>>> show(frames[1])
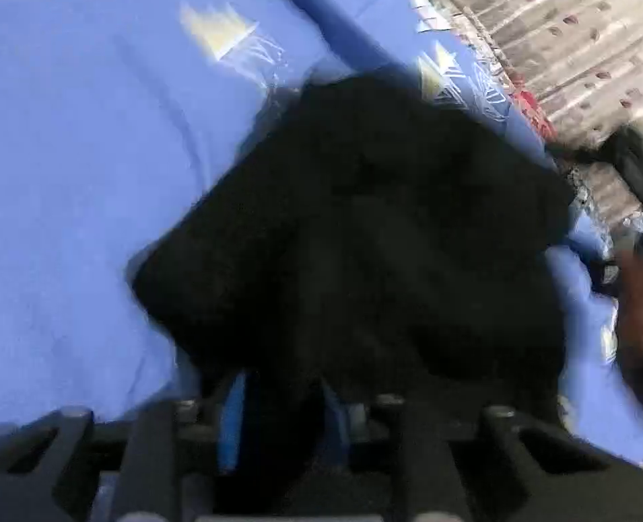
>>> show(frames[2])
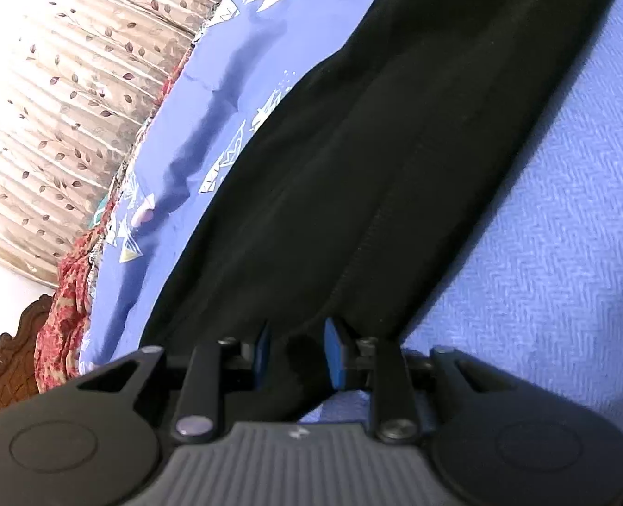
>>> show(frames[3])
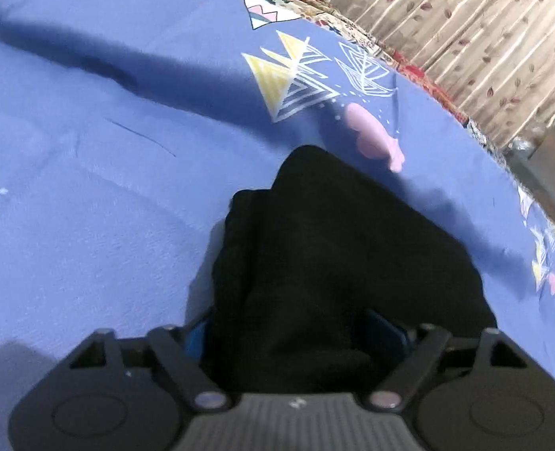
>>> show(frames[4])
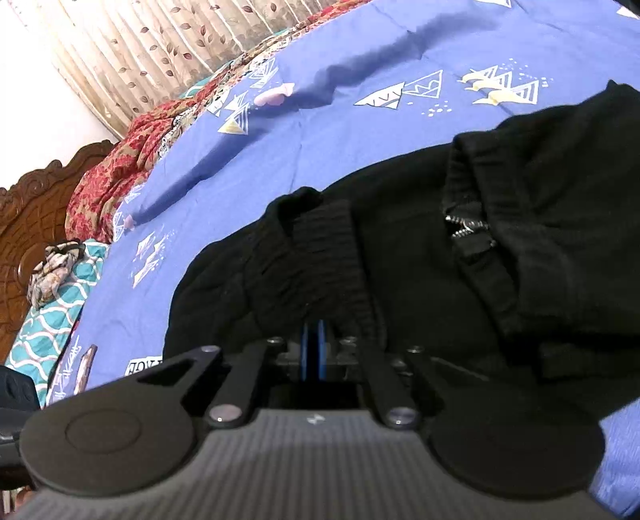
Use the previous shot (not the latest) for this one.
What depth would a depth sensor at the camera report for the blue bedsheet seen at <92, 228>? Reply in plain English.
About 136 millimeters.
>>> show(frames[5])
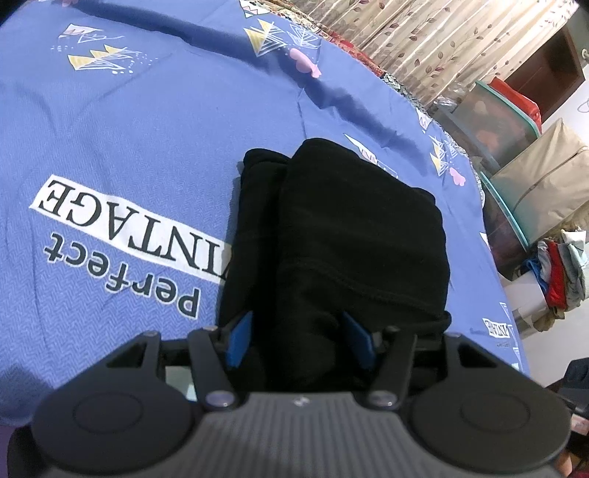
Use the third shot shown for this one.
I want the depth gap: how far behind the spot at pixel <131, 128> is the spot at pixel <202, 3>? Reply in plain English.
Roughly 52 millimeters farther from the camera.
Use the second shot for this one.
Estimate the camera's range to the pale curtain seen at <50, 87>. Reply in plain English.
988 millimeters from the camera.
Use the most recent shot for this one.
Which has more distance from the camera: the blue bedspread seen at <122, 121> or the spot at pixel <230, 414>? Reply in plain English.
The blue bedspread seen at <122, 121>, it's more distant.
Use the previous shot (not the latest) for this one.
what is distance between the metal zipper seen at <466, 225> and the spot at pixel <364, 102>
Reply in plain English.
It comes to 334 millimeters.
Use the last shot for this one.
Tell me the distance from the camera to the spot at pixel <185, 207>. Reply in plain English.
Roughly 186 millimeters from the viewpoint.
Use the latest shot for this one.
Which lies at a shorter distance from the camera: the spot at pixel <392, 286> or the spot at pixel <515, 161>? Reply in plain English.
The spot at pixel <392, 286> is nearer.
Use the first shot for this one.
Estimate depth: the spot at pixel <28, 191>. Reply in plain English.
Close to 159 millimeters.
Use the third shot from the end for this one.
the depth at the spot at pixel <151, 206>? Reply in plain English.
Approximately 167 millimeters.
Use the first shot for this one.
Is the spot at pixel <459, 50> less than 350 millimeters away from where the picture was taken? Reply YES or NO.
NO.
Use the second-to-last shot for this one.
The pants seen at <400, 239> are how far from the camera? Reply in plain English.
About 171 millimeters from the camera.
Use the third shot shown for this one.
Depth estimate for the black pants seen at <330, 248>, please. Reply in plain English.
Approximately 144 millimeters.
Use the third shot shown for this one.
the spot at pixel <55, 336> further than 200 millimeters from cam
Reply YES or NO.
NO.
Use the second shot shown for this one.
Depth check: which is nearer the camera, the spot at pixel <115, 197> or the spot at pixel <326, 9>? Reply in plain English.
The spot at pixel <326, 9>, I think.
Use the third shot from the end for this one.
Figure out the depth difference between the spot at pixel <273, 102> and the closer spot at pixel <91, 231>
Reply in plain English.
Approximately 114 millimeters.
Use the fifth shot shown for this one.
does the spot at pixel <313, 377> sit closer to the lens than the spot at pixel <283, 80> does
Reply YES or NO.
YES.
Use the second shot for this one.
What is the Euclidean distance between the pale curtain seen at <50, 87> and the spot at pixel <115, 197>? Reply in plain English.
They're about 594 millimeters apart.
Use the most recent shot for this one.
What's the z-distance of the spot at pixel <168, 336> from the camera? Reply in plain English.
Roughly 132 millimeters.
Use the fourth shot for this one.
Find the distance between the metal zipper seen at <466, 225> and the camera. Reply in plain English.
The depth is 140 millimeters.
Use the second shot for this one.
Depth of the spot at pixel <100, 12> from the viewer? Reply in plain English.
About 903 millimeters from the camera.
